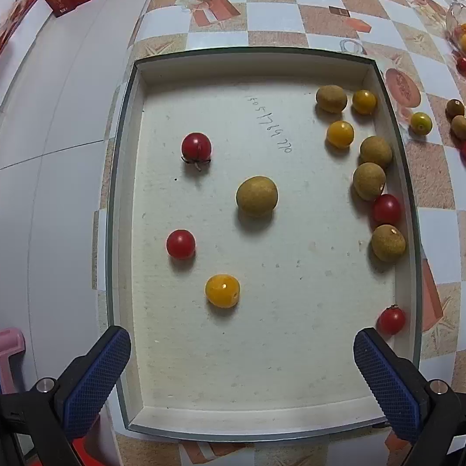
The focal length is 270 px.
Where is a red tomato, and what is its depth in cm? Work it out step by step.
Position in the image: (181, 241)
Edge pixels: (180, 229), (180, 259)
Apparent size = 259 − 229 = 30 px
True size ≈ 2.0 cm
Distance = focal length × true size / apparent size = 270 × 2.0 / 30 = 18.0 cm
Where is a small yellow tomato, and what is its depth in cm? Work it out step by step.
Position in the image: (222, 288)
Edge pixels: (205, 291), (239, 291)
Apparent size = 239 − 205 = 34 px
True size ≈ 2.2 cm
Distance = focal length × true size / apparent size = 270 × 2.2 / 34 = 17.5 cm
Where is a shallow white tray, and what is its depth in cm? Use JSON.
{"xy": [268, 367], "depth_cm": 18.1}
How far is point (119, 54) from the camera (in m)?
0.86
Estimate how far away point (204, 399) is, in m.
0.18
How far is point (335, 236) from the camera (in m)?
0.19
